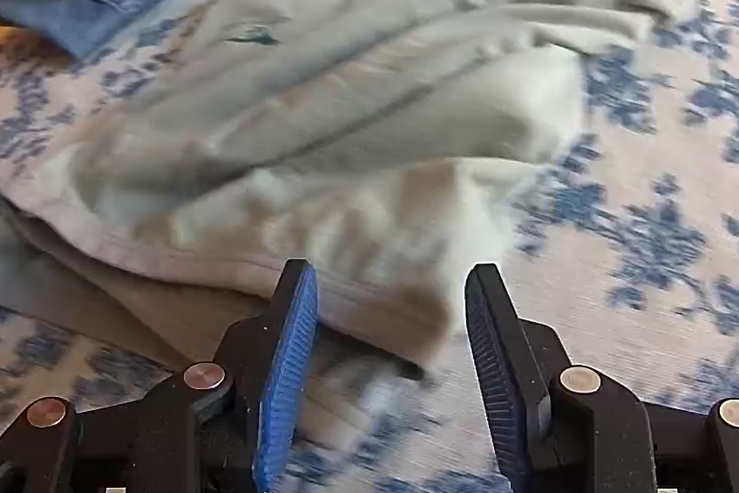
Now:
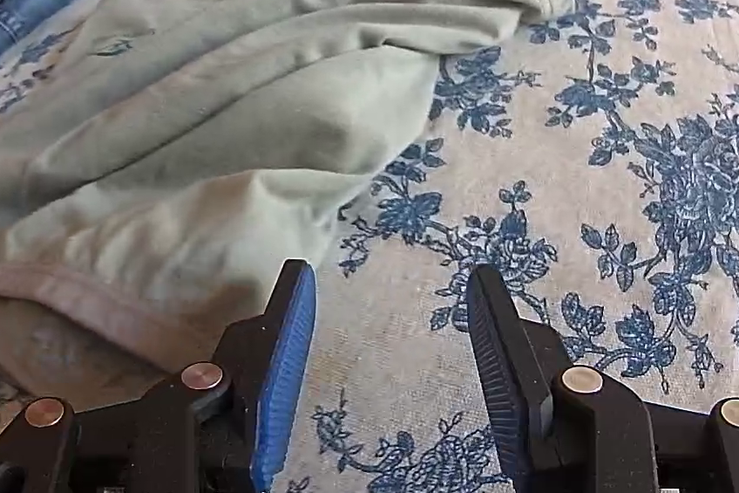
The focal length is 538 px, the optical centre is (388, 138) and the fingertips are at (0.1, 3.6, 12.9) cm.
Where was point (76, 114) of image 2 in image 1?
[238, 98]
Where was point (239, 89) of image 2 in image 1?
[425, 80]
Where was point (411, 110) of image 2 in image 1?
[570, 106]
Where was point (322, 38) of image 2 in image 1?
[498, 35]
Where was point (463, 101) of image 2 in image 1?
[608, 99]
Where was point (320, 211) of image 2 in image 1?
[499, 199]
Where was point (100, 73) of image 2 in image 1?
[261, 59]
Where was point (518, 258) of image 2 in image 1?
[675, 244]
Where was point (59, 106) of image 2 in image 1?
[219, 89]
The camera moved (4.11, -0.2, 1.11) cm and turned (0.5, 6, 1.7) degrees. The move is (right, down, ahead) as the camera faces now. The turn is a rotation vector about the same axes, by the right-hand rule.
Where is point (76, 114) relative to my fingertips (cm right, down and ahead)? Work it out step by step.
In image 1: (238, 98)
Lens distortion: too large to triangulate
Depth by eye ≈ 17.5 cm
Right of the camera ≈ -11.6 cm
Down from the camera ≈ -0.9 cm
From the fingertips = (right, down, depth) - fingertips = (-11.6, -0.9, 17.5) - (0.1, 3.6, 12.9) = (-11.7, -4.5, 4.6) cm
Between the fingers? no
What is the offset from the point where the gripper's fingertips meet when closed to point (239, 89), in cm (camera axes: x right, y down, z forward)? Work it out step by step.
In image 1: (425, 80)
Lens distortion: small
Corrected for the turn = (425, 80) rotated by (-0.5, -6, -1.7) degrees = (367, 85)
Shift in x = 367 - 239 = 128 px
Pixels from centre = 367 - 388 = -21 px
Depth = (focal length × move right - pixels from centre × move ahead) / shift = (538 × 4.11 - (-21) × 1.11) / 128 = (2211.18 - (-23.31)) / 128 = 2234.49 / 128 = 17.5 cm
Right of the camera ≈ -5.0 cm
Down from the camera ≈ -1.6 cm
From the fingertips = (right, down, depth) - fingertips = (-5.0, -1.6, 17.5) - (0.1, 3.6, 12.9) = (-5.1, -5.2, 4.6) cm
Between the fingers? no
